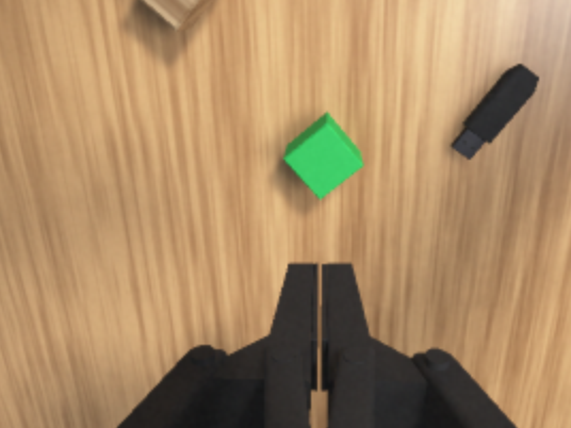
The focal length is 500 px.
Q: please estimate depth for point column 508, row 307
a: 0.158 m
b: 0.290 m
A: b
Q: Let me know the depth of the cube at column 322, row 156.
a: 0.137 m
b: 0.235 m
A: b
Q: How far into the scene is the USB stick at column 495, row 109, counting from the camera?
a: 0.148 m
b: 0.238 m
A: b
